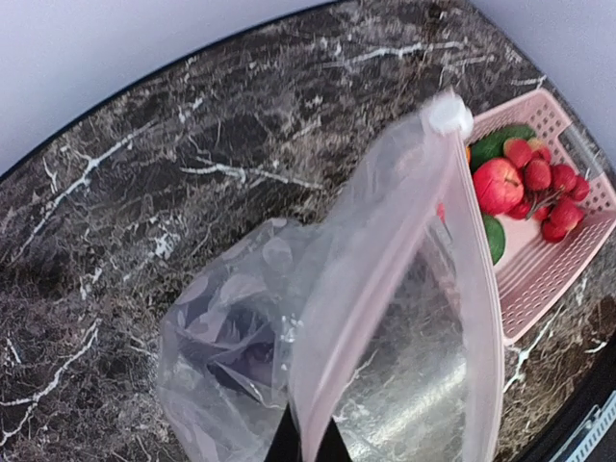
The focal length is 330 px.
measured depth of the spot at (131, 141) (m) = 0.38
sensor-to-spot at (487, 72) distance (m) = 0.45
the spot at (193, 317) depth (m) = 0.32
